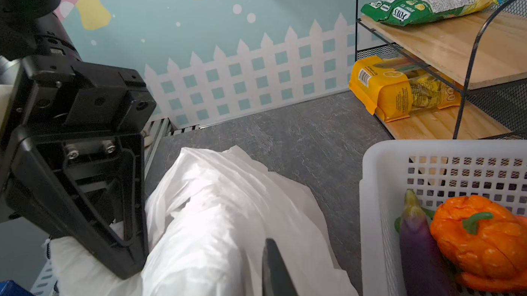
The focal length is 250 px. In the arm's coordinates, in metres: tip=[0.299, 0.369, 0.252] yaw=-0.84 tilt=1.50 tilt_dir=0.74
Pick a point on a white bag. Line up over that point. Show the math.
White bag: pixel (221, 204)
Going straight down, the gripper lands at: (247, 260)
Gap right in the image ≈ -0.011 m
Gap up in the image ≈ 0.024 m
Image right, in the arm's axes = (cos(yaw), sin(yaw)) = (cos(-0.84), sin(-0.84)) = (0.667, -0.745)
Image up, in the arm's axes = (-sin(yaw), cos(yaw)) = (0.745, 0.667)
Move = gap right · image right + gap up · image up = -0.011 · (0.667, -0.745) + 0.024 · (0.745, 0.667) = (0.011, 0.024) m
Goal = tip + move = (0.299, 0.369) + (0.011, 0.024) = (0.310, 0.393) m
Distance to move = √(0.011² + 0.024²) = 0.026 m
Lined up before the move (within 0.02 m)? 0.026 ≥ 0.02, so no
